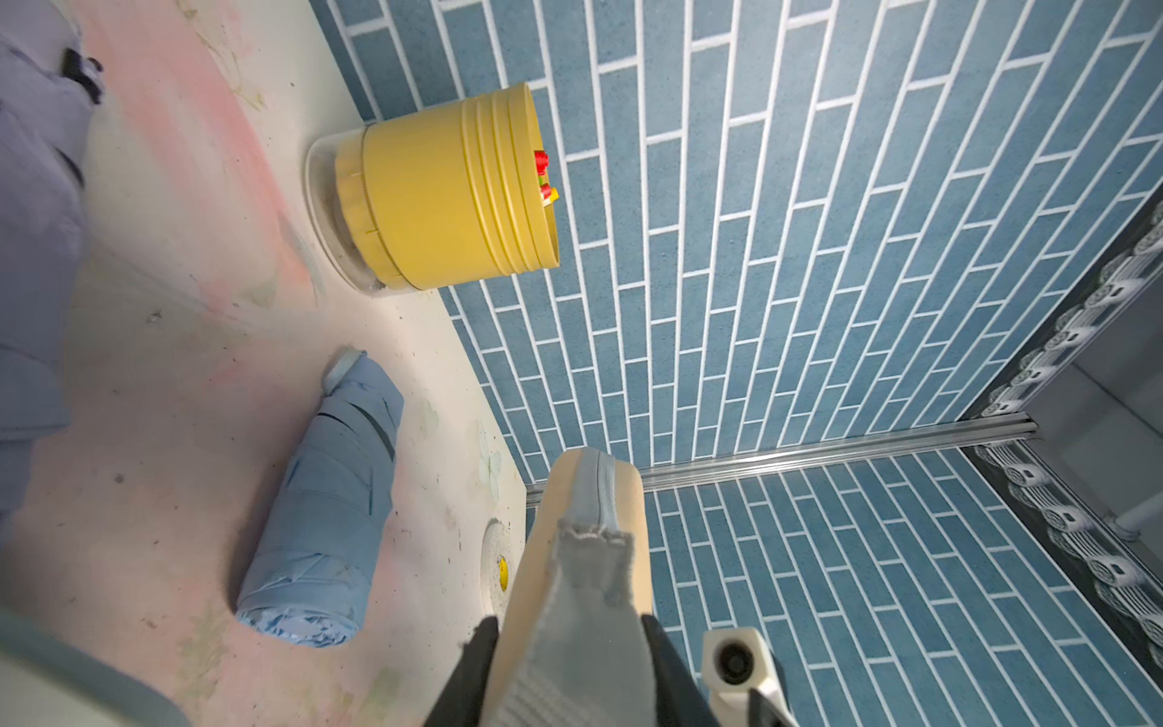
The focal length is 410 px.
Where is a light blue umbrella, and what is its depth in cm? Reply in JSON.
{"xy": [326, 504], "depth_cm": 19.9}
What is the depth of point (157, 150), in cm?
17.7
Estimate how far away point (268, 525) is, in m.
0.191
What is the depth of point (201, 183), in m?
0.195
